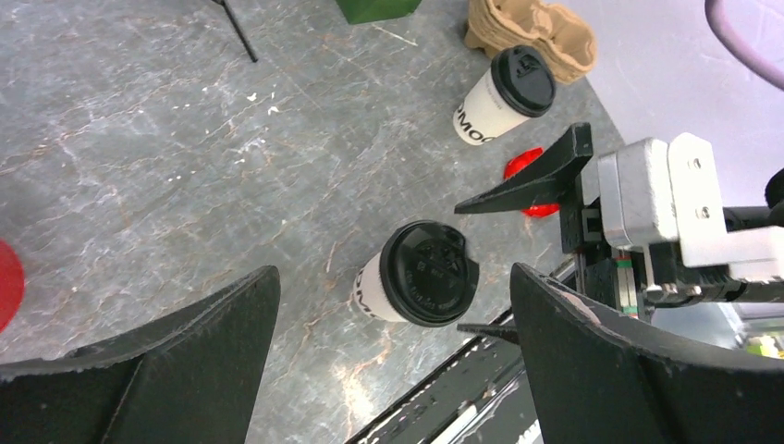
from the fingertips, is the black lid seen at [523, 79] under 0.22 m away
No

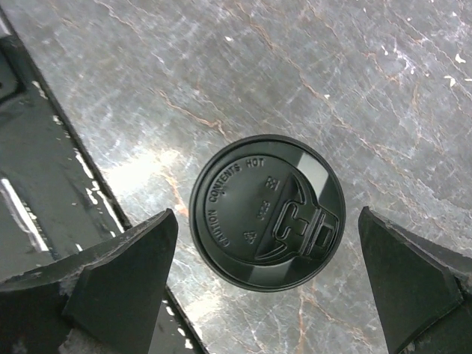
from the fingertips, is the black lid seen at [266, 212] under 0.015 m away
No

